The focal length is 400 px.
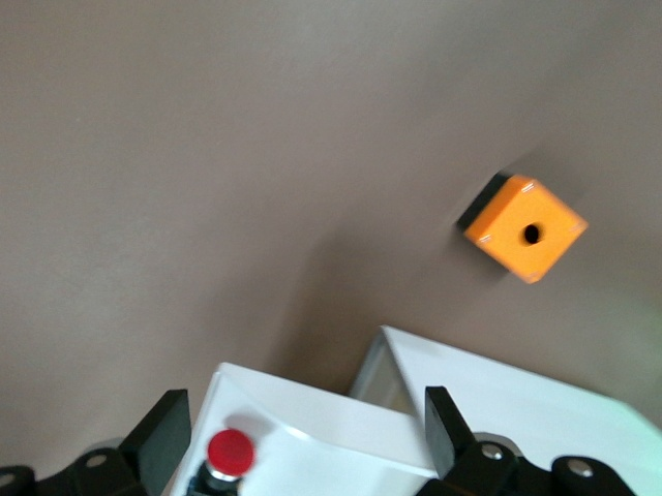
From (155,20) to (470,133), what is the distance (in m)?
0.31

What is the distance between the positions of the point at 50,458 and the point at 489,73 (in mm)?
659

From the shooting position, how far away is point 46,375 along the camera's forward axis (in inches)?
17.57

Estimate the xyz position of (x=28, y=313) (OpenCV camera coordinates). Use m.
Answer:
(-0.324, 0.068, 0.421)

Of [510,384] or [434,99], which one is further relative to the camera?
[510,384]

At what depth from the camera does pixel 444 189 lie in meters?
0.41

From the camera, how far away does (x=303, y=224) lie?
41.3cm

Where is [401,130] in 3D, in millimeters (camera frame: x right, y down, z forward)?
(67, -116, 390)

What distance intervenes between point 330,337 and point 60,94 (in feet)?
1.17

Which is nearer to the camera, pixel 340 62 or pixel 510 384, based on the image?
pixel 340 62

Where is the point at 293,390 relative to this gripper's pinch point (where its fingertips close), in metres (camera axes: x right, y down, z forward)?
(-0.018, 0.042, 0.125)

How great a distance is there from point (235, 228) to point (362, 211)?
0.432ft

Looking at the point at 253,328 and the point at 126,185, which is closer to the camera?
the point at 126,185

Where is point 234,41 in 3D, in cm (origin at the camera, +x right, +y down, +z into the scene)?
(-8.8, -18.5, 35.4)

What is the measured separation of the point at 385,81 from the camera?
1.229 feet

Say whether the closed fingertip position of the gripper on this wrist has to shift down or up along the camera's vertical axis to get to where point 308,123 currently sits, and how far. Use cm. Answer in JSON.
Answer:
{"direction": "up", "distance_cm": 18.0}

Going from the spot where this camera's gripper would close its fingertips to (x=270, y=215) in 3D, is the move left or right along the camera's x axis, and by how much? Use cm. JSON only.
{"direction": "left", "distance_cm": 5.3}

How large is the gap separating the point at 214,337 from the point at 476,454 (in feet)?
1.27

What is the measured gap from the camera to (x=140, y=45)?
0.35 m

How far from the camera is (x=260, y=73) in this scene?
364 millimetres

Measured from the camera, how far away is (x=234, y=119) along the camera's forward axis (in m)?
0.38

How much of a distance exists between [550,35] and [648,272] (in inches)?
11.65

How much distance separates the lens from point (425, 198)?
41.4 centimetres

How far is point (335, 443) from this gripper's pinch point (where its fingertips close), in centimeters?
11.2

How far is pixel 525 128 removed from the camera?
0.40 m
